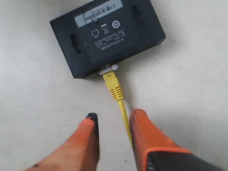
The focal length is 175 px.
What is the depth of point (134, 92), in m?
0.17
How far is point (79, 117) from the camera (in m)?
0.17
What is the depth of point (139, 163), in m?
0.10
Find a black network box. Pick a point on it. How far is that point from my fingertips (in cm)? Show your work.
Where the fingertips would meet: pixel (115, 127), depth ~ 12.0 cm
Black network box: pixel (107, 35), depth ~ 14.4 cm
Forward = object depth - fingertip depth = 14.4 - 12.0 = 2.4 cm
Right of the fingertips ~ -0.7 cm
Down from the fingertips ~ -6.9 cm
Distance = sqrt(forward**2 + right**2 + down**2) = sqrt(2.4**2 + (-0.7)**2 + (-6.9)**2) = 7.3 cm
